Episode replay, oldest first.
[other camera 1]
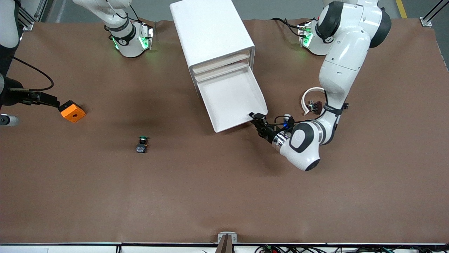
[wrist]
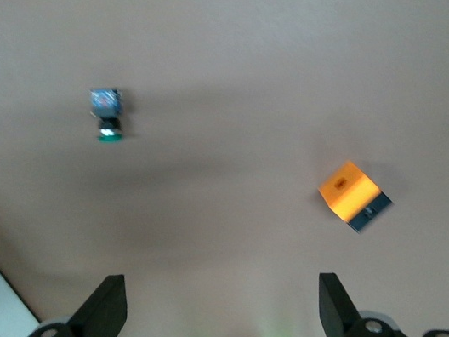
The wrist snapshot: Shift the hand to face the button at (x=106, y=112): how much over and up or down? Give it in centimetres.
Shift it 18.8 centimetres to the left and 9.1 centimetres up.
